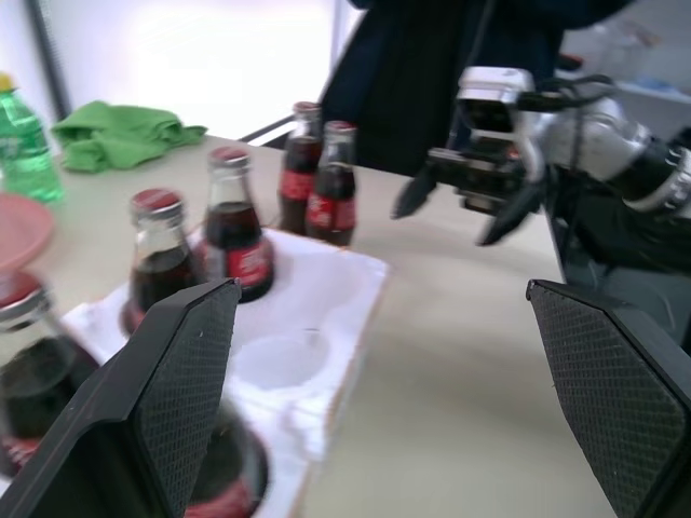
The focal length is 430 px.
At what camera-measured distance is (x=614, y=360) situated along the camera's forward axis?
0.07m

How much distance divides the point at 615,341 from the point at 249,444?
181 millimetres

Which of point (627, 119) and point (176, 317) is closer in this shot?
point (176, 317)

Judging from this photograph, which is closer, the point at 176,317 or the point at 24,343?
the point at 176,317

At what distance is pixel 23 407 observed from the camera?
0.19 metres

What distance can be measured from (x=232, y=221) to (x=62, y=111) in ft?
2.83

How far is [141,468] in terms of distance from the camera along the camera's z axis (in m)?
0.06

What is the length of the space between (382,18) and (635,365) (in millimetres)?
834

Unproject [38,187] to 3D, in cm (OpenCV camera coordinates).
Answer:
(-39.8, -9.7, 55.4)

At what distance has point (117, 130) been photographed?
713 mm

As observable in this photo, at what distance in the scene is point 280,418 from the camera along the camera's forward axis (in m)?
0.23

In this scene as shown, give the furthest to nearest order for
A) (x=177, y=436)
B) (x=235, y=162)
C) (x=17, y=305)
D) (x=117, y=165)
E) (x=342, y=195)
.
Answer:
1. (x=117, y=165)
2. (x=342, y=195)
3. (x=235, y=162)
4. (x=17, y=305)
5. (x=177, y=436)

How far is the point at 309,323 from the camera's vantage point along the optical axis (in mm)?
313

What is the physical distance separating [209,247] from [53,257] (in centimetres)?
27.2

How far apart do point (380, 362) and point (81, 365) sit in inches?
9.86

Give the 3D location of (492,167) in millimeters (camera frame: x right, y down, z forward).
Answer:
(119, -75, 344)

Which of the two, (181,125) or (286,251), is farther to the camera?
(181,125)

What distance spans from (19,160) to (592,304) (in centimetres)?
64.7

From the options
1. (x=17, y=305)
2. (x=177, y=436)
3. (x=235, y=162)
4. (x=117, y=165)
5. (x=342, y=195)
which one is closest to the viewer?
(x=177, y=436)

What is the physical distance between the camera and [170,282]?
0.848 feet

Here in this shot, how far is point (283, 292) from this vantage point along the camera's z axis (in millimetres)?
352

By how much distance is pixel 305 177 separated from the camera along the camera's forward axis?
0.48 metres

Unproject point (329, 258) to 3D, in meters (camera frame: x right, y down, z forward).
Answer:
(-0.012, -0.002, 0.360)
